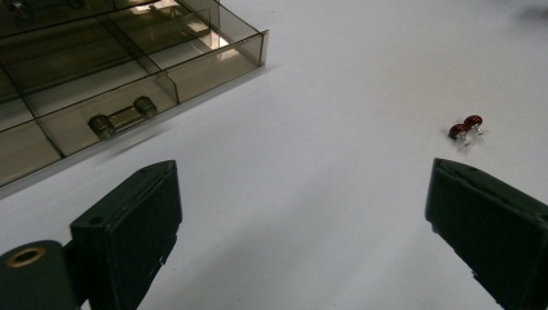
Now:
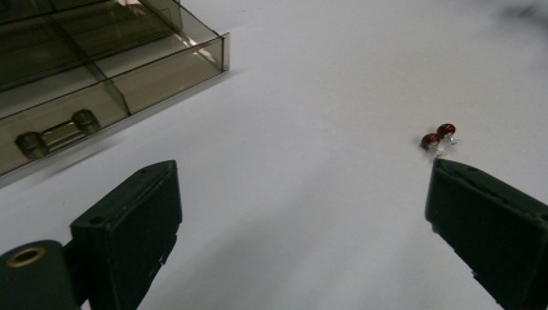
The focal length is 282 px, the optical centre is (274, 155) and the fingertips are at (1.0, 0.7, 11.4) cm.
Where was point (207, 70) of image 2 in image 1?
[245, 65]
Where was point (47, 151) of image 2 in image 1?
[113, 132]
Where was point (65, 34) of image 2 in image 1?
[120, 31]
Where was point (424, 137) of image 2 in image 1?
[452, 128]
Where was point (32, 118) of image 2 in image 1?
[100, 103]
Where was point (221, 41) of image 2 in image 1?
[261, 38]
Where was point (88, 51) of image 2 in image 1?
[141, 45]
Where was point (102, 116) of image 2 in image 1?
[158, 103]
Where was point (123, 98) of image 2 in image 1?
[175, 88]
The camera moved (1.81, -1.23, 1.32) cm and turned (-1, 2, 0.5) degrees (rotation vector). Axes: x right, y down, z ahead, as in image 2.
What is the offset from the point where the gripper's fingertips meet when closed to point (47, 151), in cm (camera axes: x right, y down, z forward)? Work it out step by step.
Match in image 1: (113, 132)
Lens distortion: small
With the camera's turn undone = (113, 132) rotated by (1, -2, -0.5) degrees = (99, 128)
Shift in x = 99 − 47 = 52 px
Pixels from centre = 99 − 274 = -175 px
Depth = (focal length × move right − pixels from centre × move ahead) ÷ shift = (282 × 1.81 − (-175) × 1.32) ÷ 52 = (510.42 − (-231)) ÷ 52 = 741.42 ÷ 52 = 14.3 cm
Right of the camera ≈ -11.7 cm
Down from the camera ≈ -0.2 cm
From the fingertips = (right, down, depth) − fingertips = (-11.7, -0.2, 14.3) − (1.0, 0.7, 11.4) = (-12.7, -0.9, 2.9) cm
Between the fingers? no
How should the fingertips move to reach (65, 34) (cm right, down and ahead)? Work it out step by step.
Match in image 1: (120, 31)
Lens distortion: small
With the camera's turn undone = (120, 31) rotated by (1, -2, -0.5) degrees = (105, 24)
Shift in x = 105 − 65 = 40 px
Pixels from centre = 105 − 274 = -169 px
Depth = (focal length × move right − pixels from centre × move ahead) ÷ shift = (282 × 1.81 − (-169) × 1.32) ÷ 40 = (510.42 − (-223.08)) ÷ 40 = 733.5 ÷ 40 = 18.3 cm
Right of the camera ≈ -13.7 cm
Down from the camera ≈ -8.0 cm
From the fingertips = (right, down, depth) − fingertips = (-13.7, -8.0, 18.3) − (1.0, 0.7, 11.4) = (-14.7, -8.7, 6.9) cm
Between the fingers? no
